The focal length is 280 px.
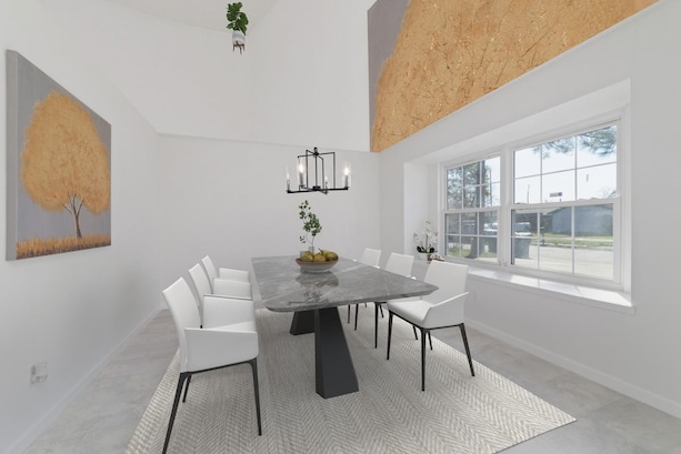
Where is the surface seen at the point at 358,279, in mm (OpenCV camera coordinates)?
(149, 437, 2369)

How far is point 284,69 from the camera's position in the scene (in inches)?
207

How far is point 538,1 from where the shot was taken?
7.76 ft

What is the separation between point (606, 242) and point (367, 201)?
330 cm

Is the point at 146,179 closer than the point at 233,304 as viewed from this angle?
No

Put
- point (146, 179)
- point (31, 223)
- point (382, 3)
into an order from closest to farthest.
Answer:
point (31, 223), point (146, 179), point (382, 3)

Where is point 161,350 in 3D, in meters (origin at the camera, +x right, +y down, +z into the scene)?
(-1.73, 1.19, 2.74)

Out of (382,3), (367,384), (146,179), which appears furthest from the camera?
(382,3)

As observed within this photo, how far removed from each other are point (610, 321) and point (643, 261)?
503 mm

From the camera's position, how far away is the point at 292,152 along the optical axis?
4634 mm

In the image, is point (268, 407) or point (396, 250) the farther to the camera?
point (396, 250)

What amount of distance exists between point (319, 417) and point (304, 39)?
555 cm

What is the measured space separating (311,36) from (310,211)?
10.0ft

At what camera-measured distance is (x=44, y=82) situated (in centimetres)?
170

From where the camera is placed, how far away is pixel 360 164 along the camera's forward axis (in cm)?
511

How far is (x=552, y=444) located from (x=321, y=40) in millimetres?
5629

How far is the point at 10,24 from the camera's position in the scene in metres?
1.48

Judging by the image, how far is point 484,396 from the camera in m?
1.95

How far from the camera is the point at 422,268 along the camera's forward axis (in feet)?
13.8

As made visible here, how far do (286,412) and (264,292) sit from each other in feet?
2.50

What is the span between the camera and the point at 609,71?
2.04 m

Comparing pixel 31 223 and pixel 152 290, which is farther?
pixel 152 290

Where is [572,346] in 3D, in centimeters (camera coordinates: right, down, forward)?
(190, 98, 232)
